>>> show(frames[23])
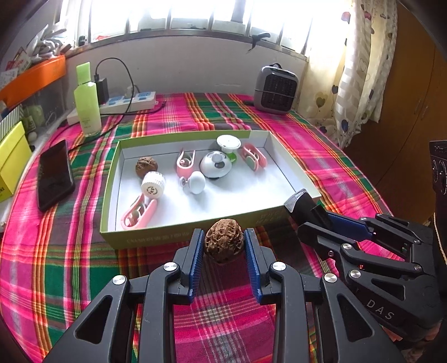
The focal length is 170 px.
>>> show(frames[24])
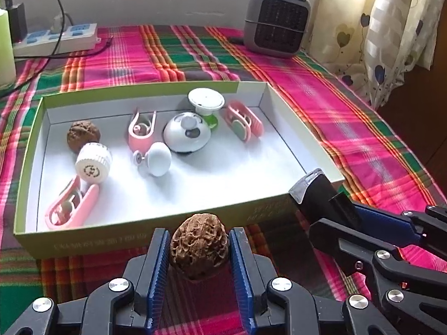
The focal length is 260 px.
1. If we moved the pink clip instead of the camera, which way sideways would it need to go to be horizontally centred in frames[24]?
right
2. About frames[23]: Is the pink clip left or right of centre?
left
